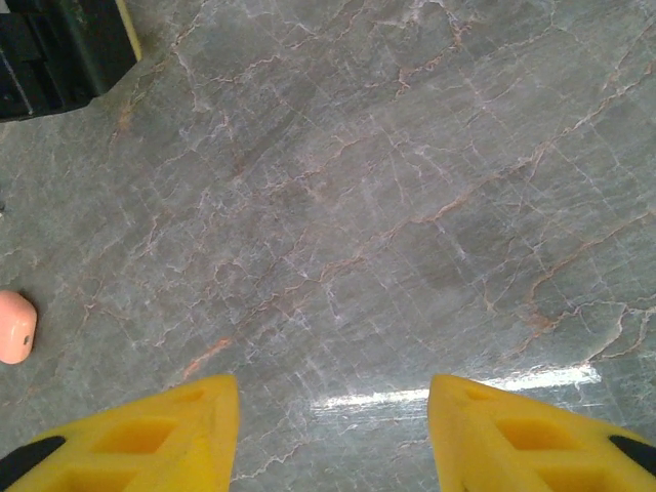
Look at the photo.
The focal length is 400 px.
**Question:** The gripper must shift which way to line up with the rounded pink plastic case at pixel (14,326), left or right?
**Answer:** left

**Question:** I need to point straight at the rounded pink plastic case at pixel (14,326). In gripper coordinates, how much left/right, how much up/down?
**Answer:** left by 26.2cm, then down by 13.2cm

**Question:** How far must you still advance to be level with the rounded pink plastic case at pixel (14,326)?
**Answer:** 19.5cm

